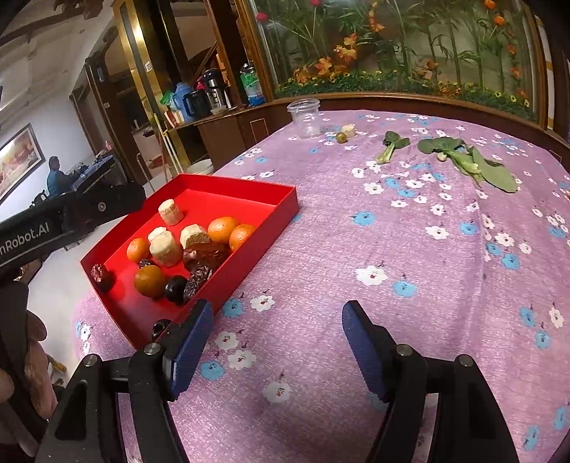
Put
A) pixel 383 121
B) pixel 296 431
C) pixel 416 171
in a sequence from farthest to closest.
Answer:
pixel 383 121 > pixel 416 171 > pixel 296 431

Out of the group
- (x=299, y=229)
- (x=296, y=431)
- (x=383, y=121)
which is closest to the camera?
(x=296, y=431)

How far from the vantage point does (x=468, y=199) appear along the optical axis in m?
0.229

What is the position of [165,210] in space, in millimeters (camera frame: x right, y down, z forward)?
(-169, -31, 294)

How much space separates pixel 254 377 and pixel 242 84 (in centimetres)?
169.6

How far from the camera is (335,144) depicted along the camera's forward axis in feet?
1.460

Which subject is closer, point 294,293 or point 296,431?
point 296,431

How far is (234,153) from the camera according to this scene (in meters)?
1.614

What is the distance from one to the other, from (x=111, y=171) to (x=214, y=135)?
264.0 cm

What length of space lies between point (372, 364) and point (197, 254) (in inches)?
7.57

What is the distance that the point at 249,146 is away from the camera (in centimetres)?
154.4

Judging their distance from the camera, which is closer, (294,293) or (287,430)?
(287,430)

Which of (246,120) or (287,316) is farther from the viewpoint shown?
(246,120)

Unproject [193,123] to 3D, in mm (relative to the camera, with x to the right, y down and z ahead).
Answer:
(-698, -848, 1540)

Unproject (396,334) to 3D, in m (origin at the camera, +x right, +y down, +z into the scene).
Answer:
(0.082, 0.074, 0.143)

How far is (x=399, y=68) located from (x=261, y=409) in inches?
58.54

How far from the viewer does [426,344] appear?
12.8cm

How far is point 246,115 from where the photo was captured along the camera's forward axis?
4.601 ft

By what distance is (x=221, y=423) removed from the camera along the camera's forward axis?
11.2 cm

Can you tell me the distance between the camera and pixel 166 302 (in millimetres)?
206

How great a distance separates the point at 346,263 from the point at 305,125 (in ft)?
1.303

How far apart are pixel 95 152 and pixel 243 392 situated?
17.277ft

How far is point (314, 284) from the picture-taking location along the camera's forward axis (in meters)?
0.196
